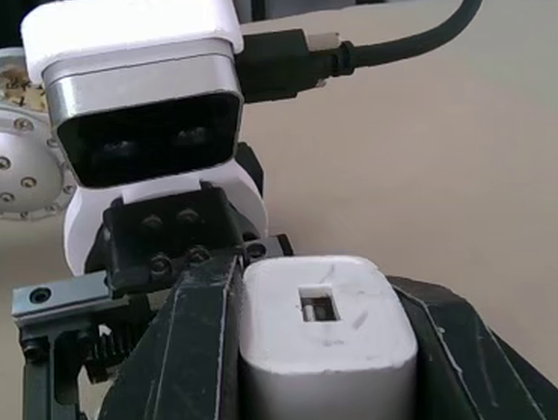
Would the white charger at pixel (329, 363) be farther from the viewpoint than the spot at (133, 179)? (yes/no)
Answer:
No.
Find the depth of the spot at (429, 396). [cm] Round it. Don't use digits.
Answer:
Seven centimetres.
Taking the spot at (311, 299) as the closer one, how much farther is the spot at (128, 23)? [cm] Round it. Don't use digits.
Answer:
Four centimetres.
What's the distance from my viewpoint to the spot at (29, 147)? [cm] Round it. Don't use digits.
Answer:
Twenty-three centimetres.
What distance is there between the spot at (338, 239) and the white charger at pixel (329, 363)? [cm] Round it. Don't use digits.
Answer:
Twenty-two centimetres.
From where the camera sits, does the spot at (151, 61) lie nearer than the spot at (338, 239)? (yes/no)
Answer:
Yes.
